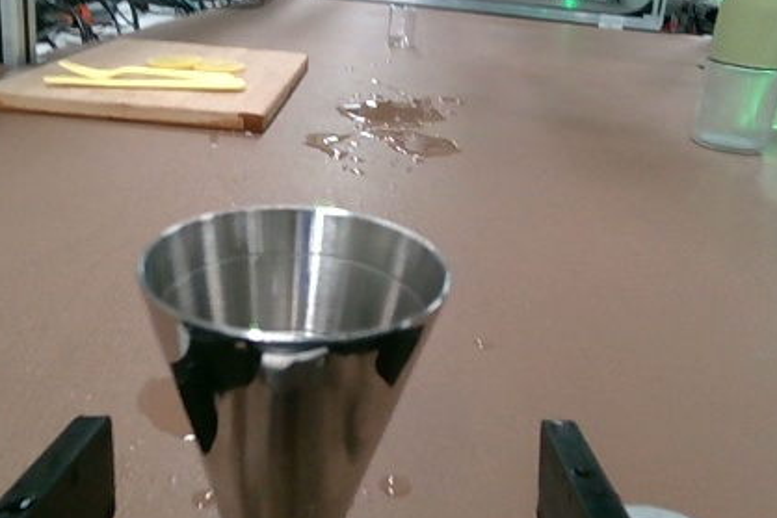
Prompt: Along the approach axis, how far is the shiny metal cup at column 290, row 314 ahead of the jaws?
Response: 0.3 in

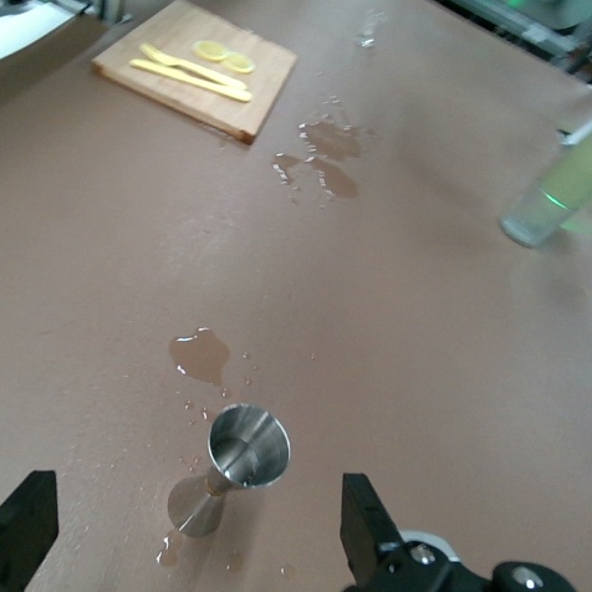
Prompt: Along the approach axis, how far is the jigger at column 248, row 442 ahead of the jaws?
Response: 5.1 in

